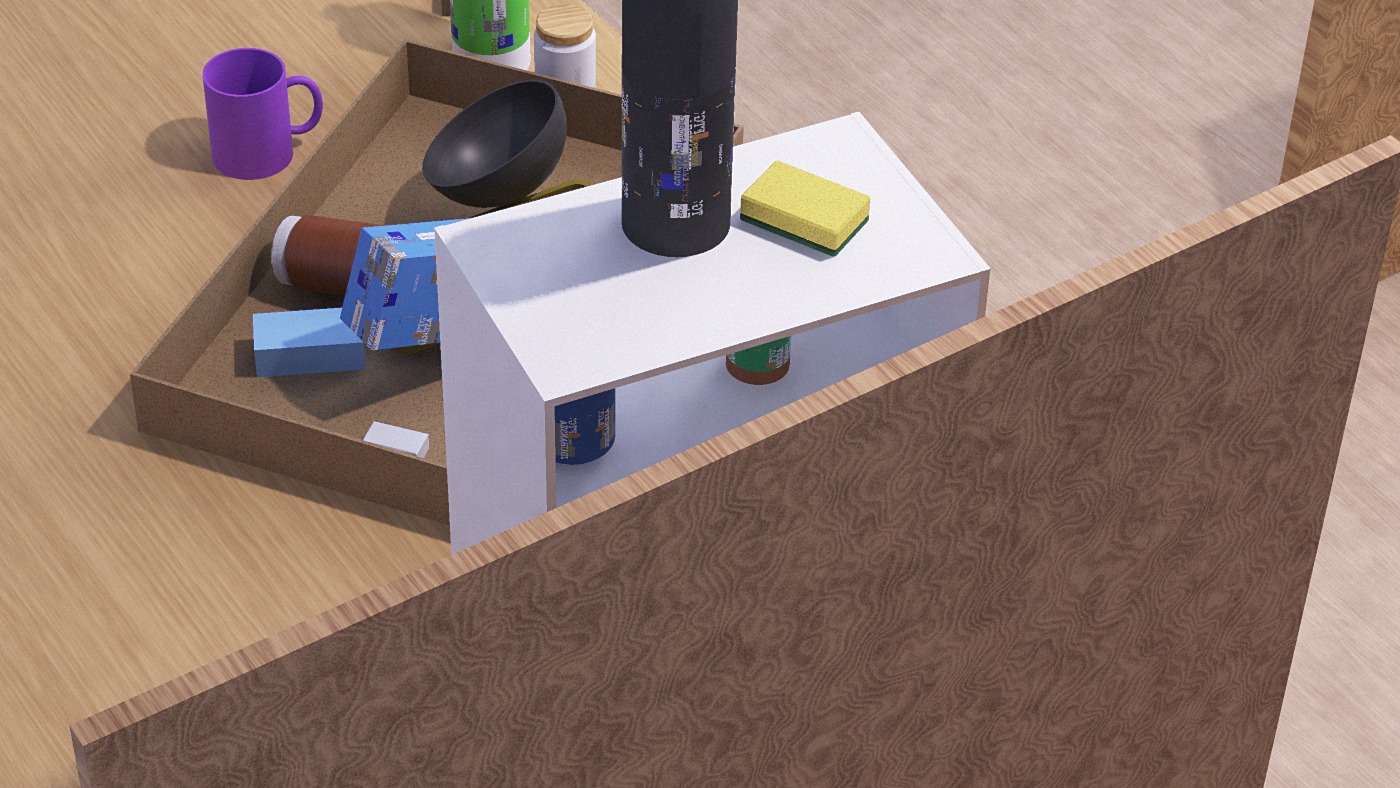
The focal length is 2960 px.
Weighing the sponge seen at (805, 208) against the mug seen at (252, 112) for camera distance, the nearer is the sponge.
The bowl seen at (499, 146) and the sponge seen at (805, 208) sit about 0.8 meters from each other.
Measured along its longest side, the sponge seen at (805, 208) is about 0.1 meters.
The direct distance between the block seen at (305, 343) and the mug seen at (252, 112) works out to 0.3 meters.
